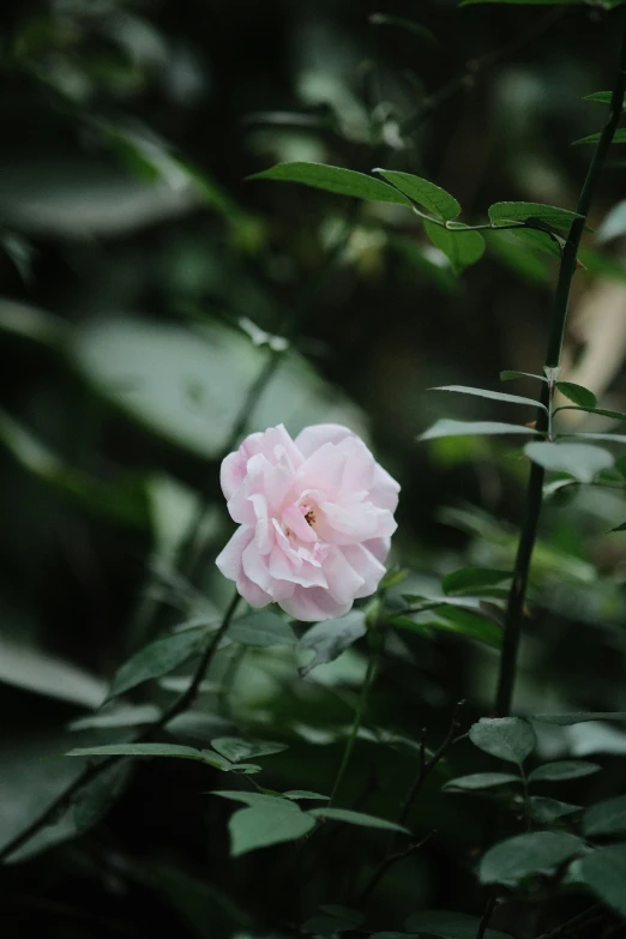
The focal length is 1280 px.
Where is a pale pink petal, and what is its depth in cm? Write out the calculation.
Pixel: (313, 605)
Opposite edges: (281, 602), (350, 608)
Size in pixels = sqrt((350 - 281)**2 + (608 - 602)**2) = 69 px
True size ~ 2.4 cm
Distance = focal length * true size / size in pixels = 1280 * 2.4 / 69 = 44.5 cm
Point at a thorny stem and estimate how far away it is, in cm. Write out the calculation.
Pixel: (410, 801)
Opposite edges: (362, 904), (461, 700)
Size in pixels = sqrt((461 - 362)**2 + (904 - 700)**2) = 227 px
True size ~ 7.8 cm
Distance = focal length * true size / size in pixels = 1280 * 7.8 / 227 = 44.0 cm
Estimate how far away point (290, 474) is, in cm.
43.5
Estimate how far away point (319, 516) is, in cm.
44.5
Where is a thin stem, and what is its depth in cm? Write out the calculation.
Pixel: (355, 724)
Opposite edges: (331, 805), (375, 652)
Size in pixels = sqrt((375 - 331)**2 + (805 - 652)**2) = 159 px
True size ~ 5.7 cm
Distance = focal length * true size / size in pixels = 1280 * 5.7 / 159 = 45.9 cm
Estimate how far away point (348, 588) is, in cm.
43.4
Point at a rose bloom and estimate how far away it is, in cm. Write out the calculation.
Pixel: (307, 519)
Opposite edges: (305, 428), (310, 620)
Size in pixels = sqrt((310 - 305)**2 + (620 - 428)**2) = 192 px
True size ~ 6.6 cm
Distance = focal length * true size / size in pixels = 1280 * 6.6 / 192 = 44.0 cm
